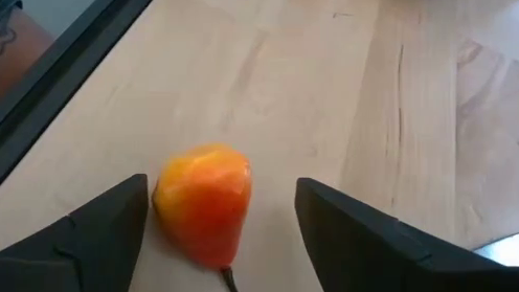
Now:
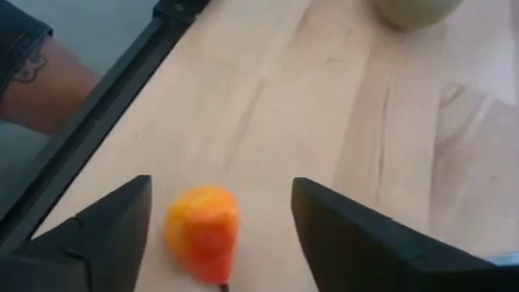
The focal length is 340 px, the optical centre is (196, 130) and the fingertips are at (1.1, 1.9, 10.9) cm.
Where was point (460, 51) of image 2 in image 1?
[475, 10]
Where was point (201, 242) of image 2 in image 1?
[203, 211]
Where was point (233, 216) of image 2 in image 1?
[244, 177]
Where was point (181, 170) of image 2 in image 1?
[170, 132]
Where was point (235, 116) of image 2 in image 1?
[234, 72]
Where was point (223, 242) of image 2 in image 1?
[230, 211]
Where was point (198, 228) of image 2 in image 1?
[201, 193]
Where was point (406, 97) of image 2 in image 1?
[421, 56]
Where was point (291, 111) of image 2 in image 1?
[297, 67]
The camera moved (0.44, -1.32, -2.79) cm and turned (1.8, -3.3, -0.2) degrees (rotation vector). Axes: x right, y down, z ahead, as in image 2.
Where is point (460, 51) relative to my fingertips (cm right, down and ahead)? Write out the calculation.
Match in image 1: (475, 10)
Lens distortion: small
With the camera's turn undone = (475, 10) rotated by (-1.8, 3.3, 0.2) degrees = (507, 17)
Parallax in x = 507 - 460 = 47 px
Pixels from centre = 507 - 196 = 311 px
Depth = (focal length * move right - pixels from centre * move ahead) / parallax = (340 * 0.44 - 311 * (-2.79)) / 47 = (149.6 - (-867.69)) / 47 = 1017.29 / 47 = 21.6 cm
Right of the camera ~ 17.0 cm
Down from the camera ~ -5.1 cm
Offset = (right, down, depth) - fingertips = (17.0, -5.1, 21.6) - (1.1, 1.9, 10.9) = (15.9, -7.0, 10.7) cm
Between the fingers? no
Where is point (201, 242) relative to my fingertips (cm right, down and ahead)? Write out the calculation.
Match in image 1: (203, 211)
Lens distortion: small
With the camera's turn undone = (203, 211) rotated by (-1.8, 3.3, 0.2) degrees = (222, 223)
Parallax in x = 222 - 201 = 21 px
Pixels from centre = 222 - 196 = 26 px
Depth = (focal length * move right - pixels from centre * move ahead) / parallax = (340 * 0.44 - 26 * (-2.79)) / 21 = (149.6 - (-72.54)) / 21 = 222.14 / 21 = 10.6 cm
Right of the camera = (x - centre x) * depth / focal length = (201 - 196) * 10.6 / 340 = 0.2 cm
Down from the camera = (y - centre y) * depth / focal length = (242 - 130) * 10.6 / 340 = 3.5 cm
Offset = (right, down, depth) - fingertips = (0.2, 3.5, 10.6) - (1.1, 1.9, 10.9) = (-0.9, 1.6, -0.3) cm
Between the fingers? maybe
